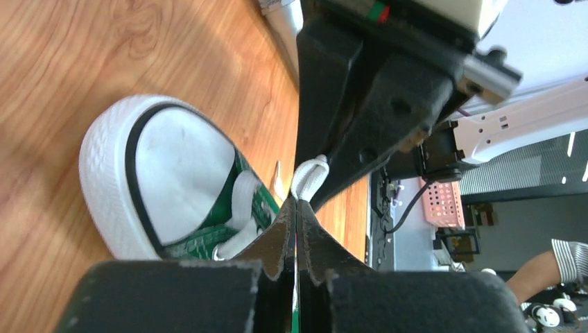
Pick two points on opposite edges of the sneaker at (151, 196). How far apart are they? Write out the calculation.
Actual size ~ 7.6 cm
Opposite edges: (101, 233), (228, 140)
Apparent size = sqrt((228 - 101)**2 + (233 - 140)**2) = 157 px
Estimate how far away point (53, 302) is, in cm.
12.1
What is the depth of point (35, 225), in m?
0.120
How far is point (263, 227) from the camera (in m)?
0.169
